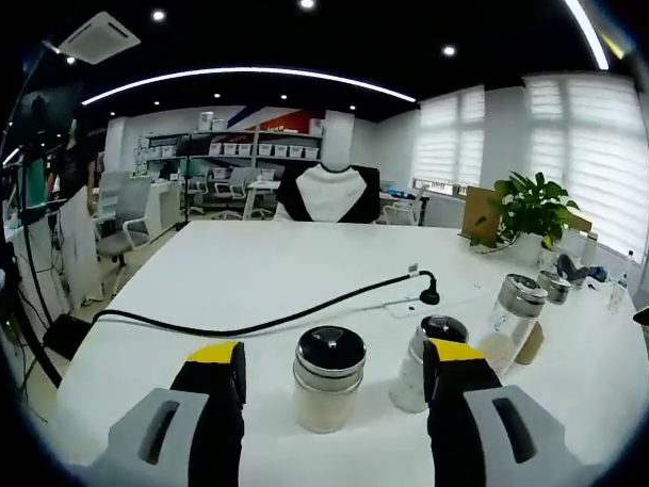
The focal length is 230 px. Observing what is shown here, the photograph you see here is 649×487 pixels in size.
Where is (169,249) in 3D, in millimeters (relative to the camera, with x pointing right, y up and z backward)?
(-377, -15, -451)

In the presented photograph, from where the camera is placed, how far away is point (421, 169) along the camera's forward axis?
3.689 metres

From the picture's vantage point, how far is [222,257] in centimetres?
45.4

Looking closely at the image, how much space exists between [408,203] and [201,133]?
14.570ft

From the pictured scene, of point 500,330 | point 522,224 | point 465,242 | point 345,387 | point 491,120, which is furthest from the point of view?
point 491,120

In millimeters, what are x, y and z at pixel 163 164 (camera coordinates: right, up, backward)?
(-3658, 1766, -3863)

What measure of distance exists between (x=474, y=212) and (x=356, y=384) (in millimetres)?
1030

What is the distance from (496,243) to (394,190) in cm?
315.4

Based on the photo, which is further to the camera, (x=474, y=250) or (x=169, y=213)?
(x=169, y=213)

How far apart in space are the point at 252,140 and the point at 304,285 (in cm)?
499.6

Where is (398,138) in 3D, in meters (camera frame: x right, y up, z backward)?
(1.591, 2.332, -4.355)

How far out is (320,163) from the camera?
1.037m

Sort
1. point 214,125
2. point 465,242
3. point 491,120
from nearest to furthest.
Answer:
point 465,242 < point 491,120 < point 214,125

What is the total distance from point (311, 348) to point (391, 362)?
0.146m

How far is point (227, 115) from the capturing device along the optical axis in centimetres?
429.4

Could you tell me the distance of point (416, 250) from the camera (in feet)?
2.106

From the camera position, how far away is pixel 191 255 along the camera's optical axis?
44.2 centimetres

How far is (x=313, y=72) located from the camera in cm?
279.6

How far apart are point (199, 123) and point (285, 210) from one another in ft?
15.097

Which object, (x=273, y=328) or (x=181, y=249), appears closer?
(x=273, y=328)

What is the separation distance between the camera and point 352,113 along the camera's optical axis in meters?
4.759

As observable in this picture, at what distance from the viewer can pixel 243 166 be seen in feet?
14.727

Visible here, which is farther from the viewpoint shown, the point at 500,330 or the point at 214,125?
the point at 214,125
